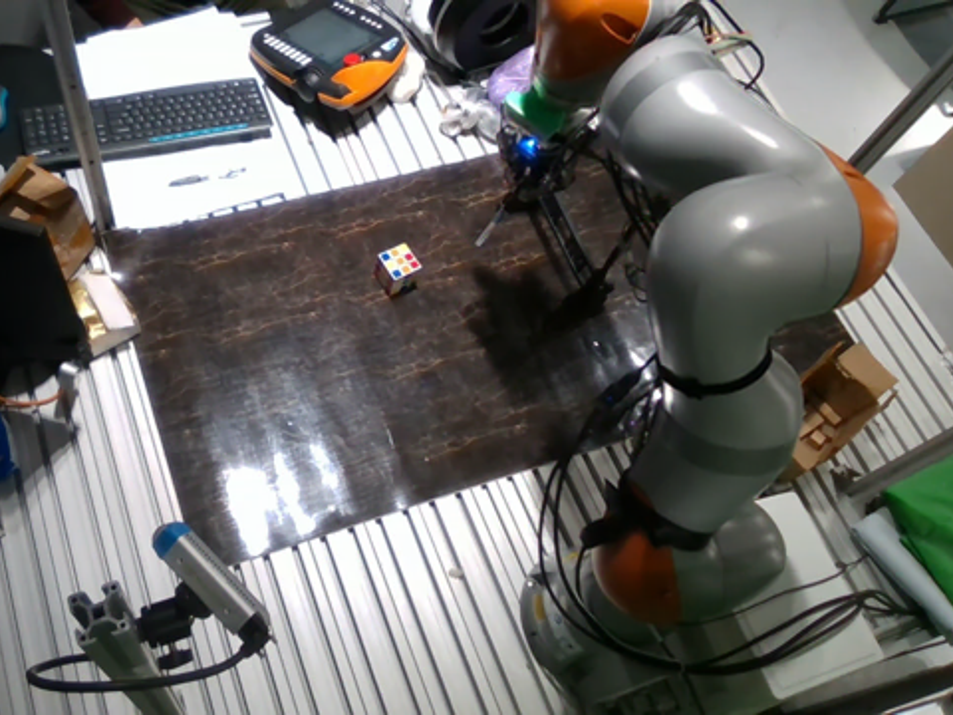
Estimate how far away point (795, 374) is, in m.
0.856
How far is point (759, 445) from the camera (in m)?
0.857
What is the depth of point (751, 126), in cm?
84.6
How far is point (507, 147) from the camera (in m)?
1.331
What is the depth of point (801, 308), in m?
0.779
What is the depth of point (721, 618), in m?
0.967
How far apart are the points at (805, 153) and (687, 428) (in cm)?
27.5
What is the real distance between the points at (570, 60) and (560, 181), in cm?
26.3
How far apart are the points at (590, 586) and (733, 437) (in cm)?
24.9
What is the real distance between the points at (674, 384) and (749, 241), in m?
0.179
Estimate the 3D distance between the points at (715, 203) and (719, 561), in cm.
39.5
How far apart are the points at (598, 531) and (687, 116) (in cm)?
44.4
